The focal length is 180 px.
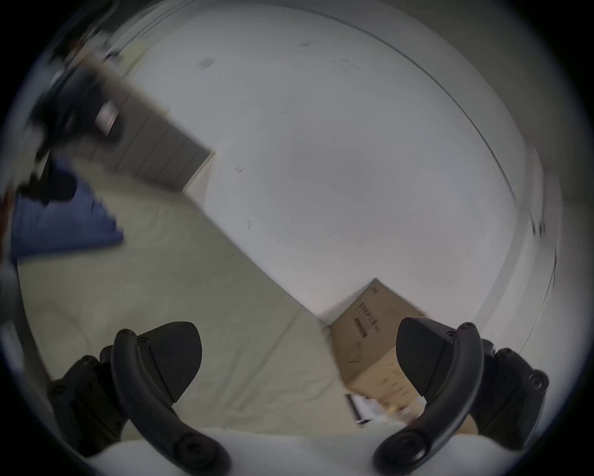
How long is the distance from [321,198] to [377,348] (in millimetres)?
937

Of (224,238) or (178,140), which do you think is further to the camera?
(224,238)

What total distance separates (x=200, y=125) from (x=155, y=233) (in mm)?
1134

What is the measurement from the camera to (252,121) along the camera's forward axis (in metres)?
1.13

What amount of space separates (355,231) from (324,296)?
19.50 inches

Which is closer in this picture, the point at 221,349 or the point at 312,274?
the point at 221,349

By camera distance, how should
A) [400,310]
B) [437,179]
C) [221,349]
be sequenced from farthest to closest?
[437,179] → [400,310] → [221,349]

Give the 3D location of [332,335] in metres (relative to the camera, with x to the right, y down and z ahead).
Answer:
(0.242, 0.656, 1.057)

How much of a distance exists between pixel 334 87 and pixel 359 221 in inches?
44.96

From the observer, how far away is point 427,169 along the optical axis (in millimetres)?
1102

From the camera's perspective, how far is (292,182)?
114.8 centimetres

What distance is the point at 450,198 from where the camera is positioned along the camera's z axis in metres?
1.10

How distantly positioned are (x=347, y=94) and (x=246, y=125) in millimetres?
862

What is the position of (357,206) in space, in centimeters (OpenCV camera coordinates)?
(41.3, -21.5, 114.0)

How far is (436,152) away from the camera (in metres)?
1.09

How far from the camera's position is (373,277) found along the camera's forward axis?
1162mm

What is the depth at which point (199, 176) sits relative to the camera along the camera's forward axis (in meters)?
1.16

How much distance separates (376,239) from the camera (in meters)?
1.15

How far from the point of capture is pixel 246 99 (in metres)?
1.12

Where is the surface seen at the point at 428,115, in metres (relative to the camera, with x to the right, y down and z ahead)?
(1.227, -1.140, 1.068)

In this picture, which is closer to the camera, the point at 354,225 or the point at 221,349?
the point at 221,349

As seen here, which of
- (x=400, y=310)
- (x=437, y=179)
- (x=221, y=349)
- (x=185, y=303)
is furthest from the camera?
(x=437, y=179)

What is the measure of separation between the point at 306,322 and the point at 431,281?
1067 mm
